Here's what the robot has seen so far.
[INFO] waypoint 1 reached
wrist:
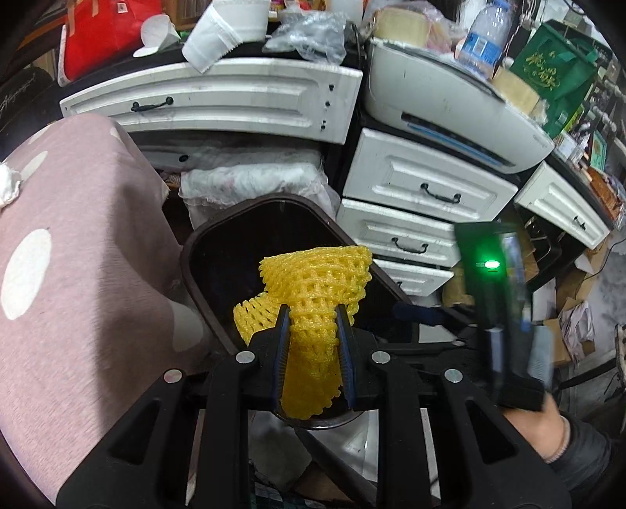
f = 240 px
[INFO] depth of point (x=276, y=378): 7.2cm
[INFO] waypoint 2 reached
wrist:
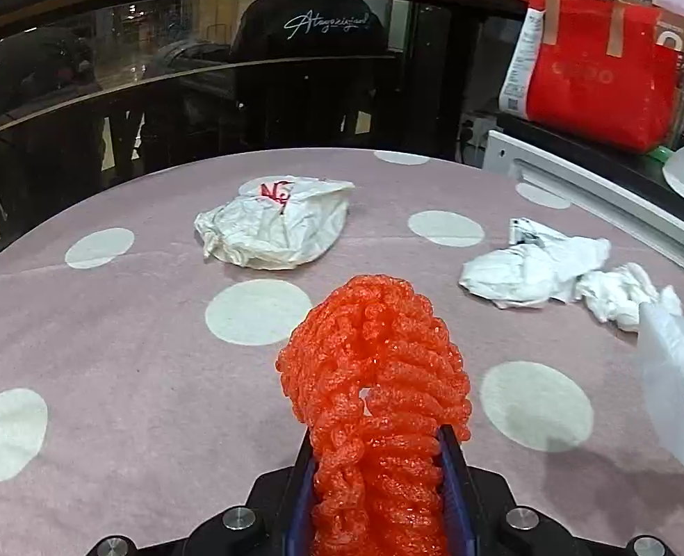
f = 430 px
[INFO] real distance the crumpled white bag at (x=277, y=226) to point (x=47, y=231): 27.3cm
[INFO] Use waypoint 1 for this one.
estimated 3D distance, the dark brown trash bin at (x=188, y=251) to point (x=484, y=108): 49.6cm
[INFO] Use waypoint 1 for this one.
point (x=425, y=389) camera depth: 6.6cm
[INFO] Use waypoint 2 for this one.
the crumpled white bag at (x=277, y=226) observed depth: 32.1cm
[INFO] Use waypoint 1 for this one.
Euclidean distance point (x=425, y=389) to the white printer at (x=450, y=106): 40.5cm
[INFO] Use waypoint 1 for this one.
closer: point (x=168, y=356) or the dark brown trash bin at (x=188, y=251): Point (x=168, y=356)
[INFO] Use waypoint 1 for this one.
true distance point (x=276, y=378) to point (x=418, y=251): 62.6cm
